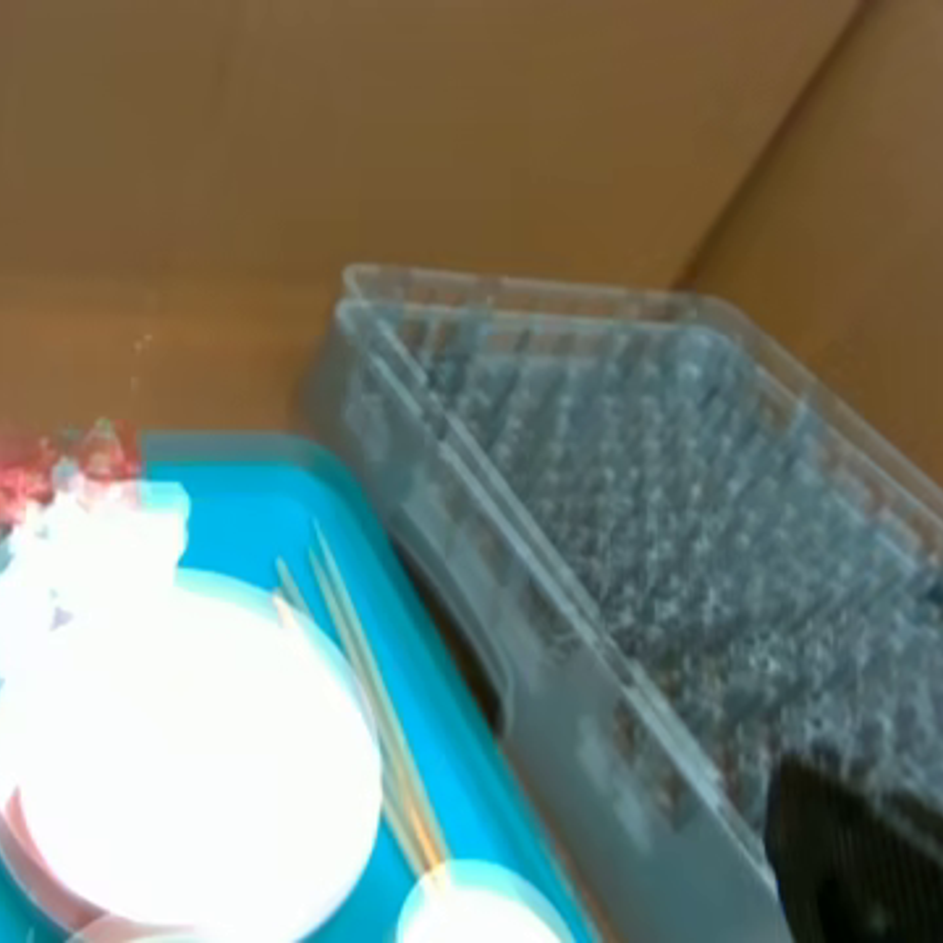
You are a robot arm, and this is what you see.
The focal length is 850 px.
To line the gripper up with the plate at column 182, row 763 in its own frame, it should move 9 cm left and 23 cm down.
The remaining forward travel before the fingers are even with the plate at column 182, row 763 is 23 cm.
